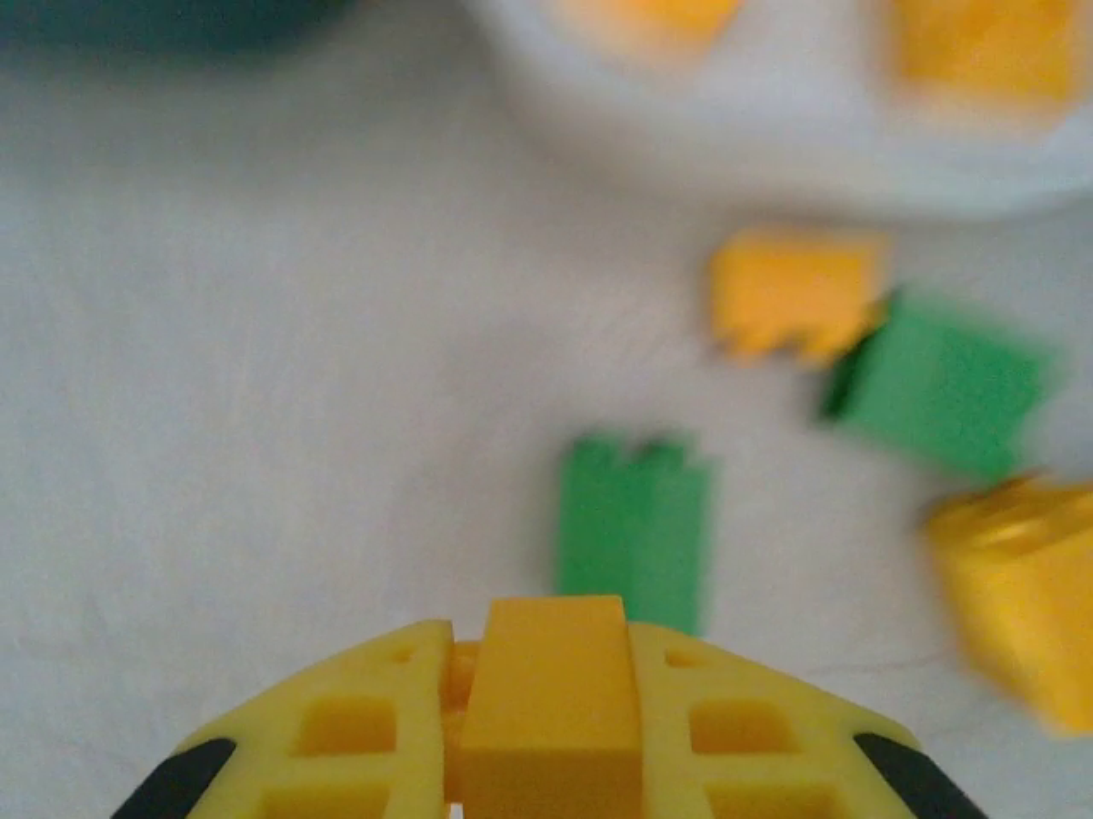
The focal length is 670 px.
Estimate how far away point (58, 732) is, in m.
0.15
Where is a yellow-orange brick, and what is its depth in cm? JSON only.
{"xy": [550, 726], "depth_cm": 6.3}
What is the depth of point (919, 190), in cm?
15.4
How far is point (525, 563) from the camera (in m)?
0.15
